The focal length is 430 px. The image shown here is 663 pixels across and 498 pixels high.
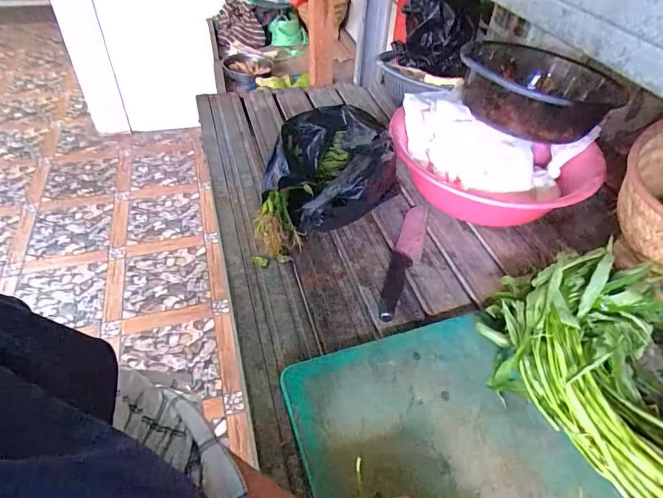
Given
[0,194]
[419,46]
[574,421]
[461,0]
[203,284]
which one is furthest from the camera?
[0,194]

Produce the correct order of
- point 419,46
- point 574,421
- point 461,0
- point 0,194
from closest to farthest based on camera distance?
1. point 574,421
2. point 461,0
3. point 419,46
4. point 0,194

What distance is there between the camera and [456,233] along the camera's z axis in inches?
29.28

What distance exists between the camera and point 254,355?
55.3 cm

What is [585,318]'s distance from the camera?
53.3cm

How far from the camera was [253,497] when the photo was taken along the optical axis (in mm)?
375

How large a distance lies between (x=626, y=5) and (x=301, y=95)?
2.797 ft

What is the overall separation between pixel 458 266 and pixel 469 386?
0.218 m

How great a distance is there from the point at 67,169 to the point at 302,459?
211.3 cm

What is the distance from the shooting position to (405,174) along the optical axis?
2.767ft

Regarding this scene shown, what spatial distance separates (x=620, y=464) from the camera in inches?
17.64

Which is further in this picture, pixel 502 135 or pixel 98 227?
pixel 98 227

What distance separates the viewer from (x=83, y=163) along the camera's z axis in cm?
212.4

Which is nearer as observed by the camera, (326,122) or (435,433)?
(435,433)

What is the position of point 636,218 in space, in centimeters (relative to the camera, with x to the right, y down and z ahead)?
(40.3, -4.0, 56.3)

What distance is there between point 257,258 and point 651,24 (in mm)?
538

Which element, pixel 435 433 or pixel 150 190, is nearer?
pixel 435 433

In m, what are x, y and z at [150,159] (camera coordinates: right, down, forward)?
(-0.929, -0.461, 2.223)

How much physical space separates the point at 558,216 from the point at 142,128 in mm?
2246

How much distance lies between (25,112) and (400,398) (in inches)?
104.61

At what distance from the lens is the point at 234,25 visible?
195.7 cm

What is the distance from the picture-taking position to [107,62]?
216.8cm

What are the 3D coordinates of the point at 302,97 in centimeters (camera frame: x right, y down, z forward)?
(-7.0, -36.6, 103.3)
